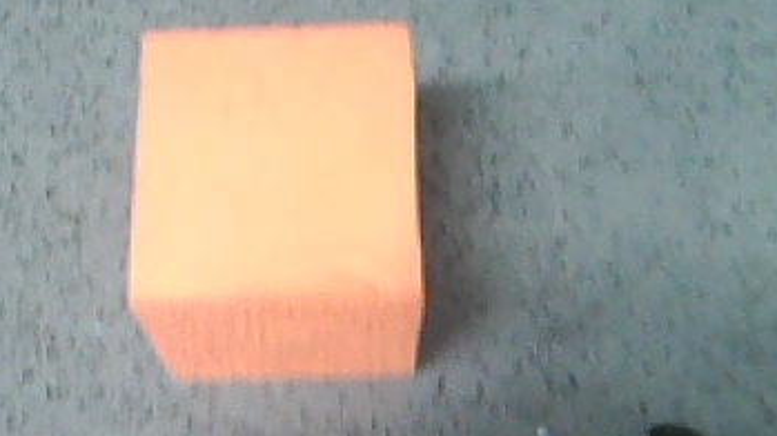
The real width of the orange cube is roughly 0.059 m.
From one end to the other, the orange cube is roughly 0.084 m.
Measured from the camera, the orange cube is 0.224 m away.
